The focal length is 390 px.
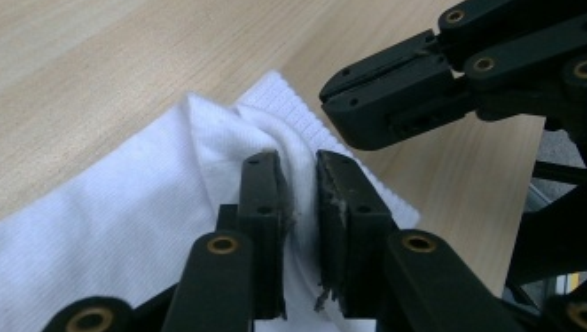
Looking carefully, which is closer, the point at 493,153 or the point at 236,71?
the point at 236,71

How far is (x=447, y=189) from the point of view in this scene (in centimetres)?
18.3

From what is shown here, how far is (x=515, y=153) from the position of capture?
21.9cm

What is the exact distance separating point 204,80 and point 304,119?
0.135ft

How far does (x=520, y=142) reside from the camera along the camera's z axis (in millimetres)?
225

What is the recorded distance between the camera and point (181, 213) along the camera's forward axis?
0.11 m

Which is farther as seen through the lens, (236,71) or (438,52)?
(236,71)

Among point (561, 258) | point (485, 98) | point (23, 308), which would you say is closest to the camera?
point (23, 308)

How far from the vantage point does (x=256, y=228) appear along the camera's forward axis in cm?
7.2

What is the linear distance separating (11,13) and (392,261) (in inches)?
5.48

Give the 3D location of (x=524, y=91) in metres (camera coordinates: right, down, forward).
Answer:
(0.060, -0.020, 0.105)

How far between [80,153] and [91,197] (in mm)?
15

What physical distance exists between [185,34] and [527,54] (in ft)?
0.38

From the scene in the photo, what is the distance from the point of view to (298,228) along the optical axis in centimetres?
9.3

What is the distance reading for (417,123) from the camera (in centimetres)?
12.2

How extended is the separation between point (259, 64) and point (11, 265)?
11.1 centimetres

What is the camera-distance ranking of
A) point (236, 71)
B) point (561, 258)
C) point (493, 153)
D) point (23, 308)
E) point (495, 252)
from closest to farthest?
point (23, 308) < point (236, 71) < point (495, 252) < point (493, 153) < point (561, 258)

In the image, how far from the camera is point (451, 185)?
18.6 cm

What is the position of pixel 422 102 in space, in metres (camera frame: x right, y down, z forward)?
(0.038, -0.019, 0.118)

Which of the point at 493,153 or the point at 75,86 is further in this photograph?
the point at 493,153

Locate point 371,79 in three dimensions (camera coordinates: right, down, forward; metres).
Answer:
(0.024, -0.028, 0.124)

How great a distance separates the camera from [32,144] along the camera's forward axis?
10.9 centimetres

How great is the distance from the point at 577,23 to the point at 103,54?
5.49 inches
